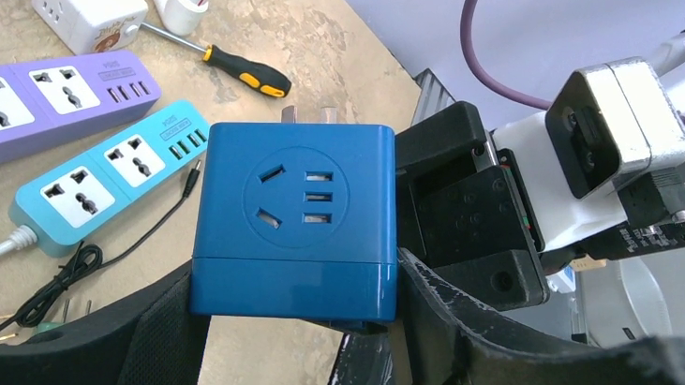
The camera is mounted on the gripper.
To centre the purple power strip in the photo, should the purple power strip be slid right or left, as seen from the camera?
right
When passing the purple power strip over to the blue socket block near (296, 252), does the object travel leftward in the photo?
no
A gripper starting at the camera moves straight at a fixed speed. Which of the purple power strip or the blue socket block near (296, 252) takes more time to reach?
the purple power strip
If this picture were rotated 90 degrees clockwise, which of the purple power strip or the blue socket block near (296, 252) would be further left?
the blue socket block
